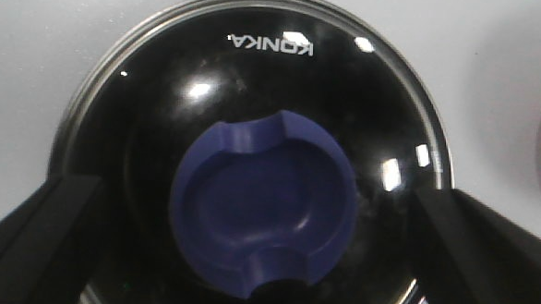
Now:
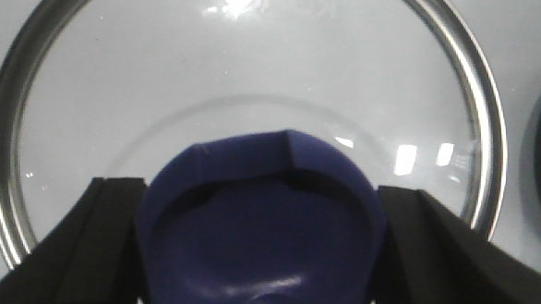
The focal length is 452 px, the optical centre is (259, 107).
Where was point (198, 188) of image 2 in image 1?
on the gripper
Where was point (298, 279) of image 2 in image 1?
moved
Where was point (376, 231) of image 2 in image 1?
on the gripper
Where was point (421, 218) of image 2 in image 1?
on the gripper
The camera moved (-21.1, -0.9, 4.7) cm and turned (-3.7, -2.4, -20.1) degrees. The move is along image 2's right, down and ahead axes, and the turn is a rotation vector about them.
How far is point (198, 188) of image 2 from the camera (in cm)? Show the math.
Same point in image 1: it moves with the camera, so can't triangulate
Estimated depth ≈ 8.7 cm
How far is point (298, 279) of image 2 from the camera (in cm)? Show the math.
Same point in image 1: it moved, so can't triangulate
Estimated depth ≈ 9.2 cm
